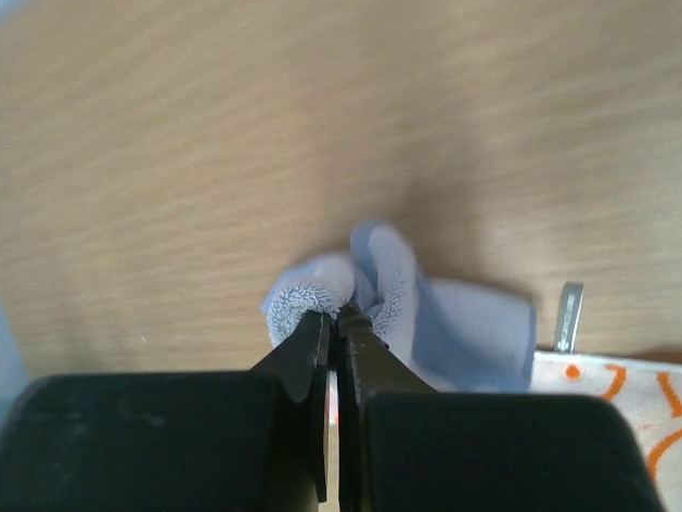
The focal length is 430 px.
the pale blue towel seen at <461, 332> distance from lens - 13.7 inches
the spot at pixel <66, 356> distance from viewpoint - 25.9 inches
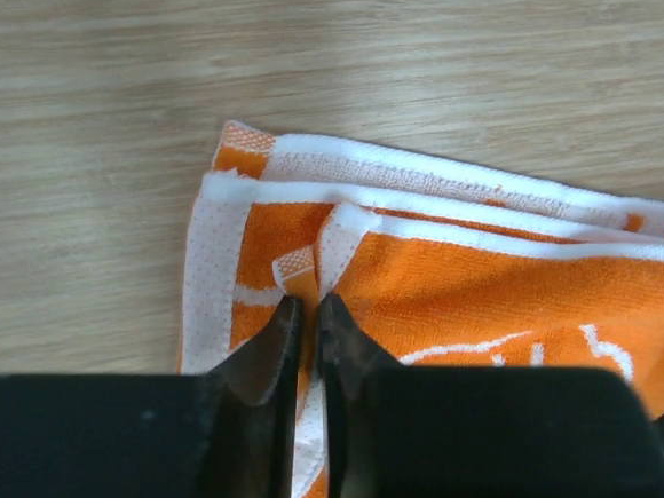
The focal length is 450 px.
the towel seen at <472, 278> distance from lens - 6.2 inches
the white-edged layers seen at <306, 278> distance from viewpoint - 5.6 inches
